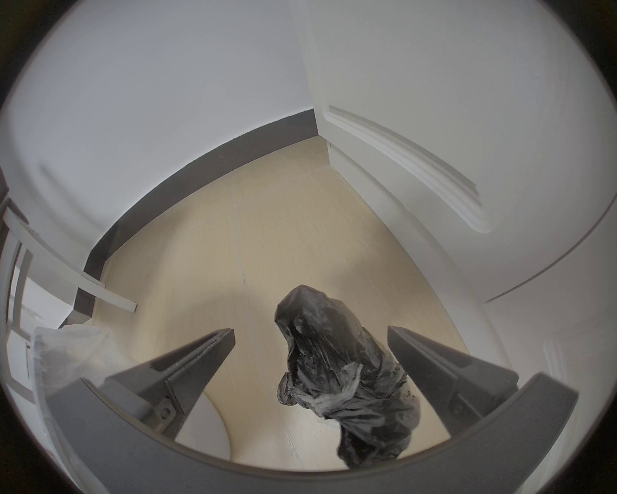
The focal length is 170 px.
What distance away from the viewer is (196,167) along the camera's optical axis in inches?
17.36

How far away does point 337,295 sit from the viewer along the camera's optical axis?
0.231 metres

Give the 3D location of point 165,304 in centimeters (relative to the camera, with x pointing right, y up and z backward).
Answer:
(-31.2, -12.4, -28.1)

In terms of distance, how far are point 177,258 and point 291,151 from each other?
1.479 ft

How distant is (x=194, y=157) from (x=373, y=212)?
53.9cm

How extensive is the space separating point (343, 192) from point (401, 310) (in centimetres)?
24.9

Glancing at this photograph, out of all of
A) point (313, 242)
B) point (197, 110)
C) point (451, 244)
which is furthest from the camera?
point (197, 110)

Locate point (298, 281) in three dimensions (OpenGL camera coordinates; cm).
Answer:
(-1.4, -5.3, -25.4)

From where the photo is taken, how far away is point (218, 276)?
291 mm

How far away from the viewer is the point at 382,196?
0.232 metres

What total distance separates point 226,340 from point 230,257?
0.254 meters

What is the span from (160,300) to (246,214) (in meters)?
0.285

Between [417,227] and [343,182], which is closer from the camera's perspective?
[417,227]

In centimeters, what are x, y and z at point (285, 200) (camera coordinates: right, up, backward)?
(-5.0, 10.3, -35.9)

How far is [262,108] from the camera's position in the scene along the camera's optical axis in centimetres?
39.0

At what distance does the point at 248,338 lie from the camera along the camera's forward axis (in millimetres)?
221

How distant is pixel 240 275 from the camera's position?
281 mm

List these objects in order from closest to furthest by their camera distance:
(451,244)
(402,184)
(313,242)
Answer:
1. (451,244)
2. (402,184)
3. (313,242)

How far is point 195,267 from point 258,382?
25.9 cm

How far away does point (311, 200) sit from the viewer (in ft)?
1.123

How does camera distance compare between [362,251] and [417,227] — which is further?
[362,251]

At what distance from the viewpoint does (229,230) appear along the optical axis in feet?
1.145

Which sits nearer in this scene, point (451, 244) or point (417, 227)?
point (451, 244)
